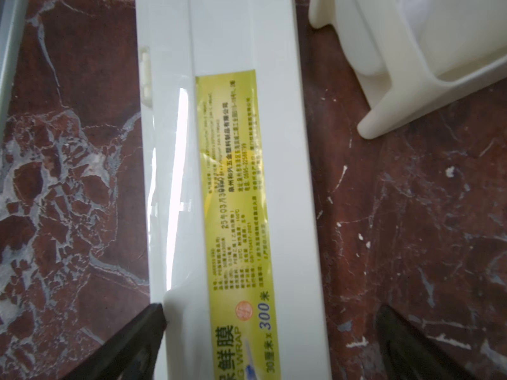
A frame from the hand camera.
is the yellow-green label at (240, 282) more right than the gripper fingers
nope
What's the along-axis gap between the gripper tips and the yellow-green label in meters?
It's 0.007 meters.
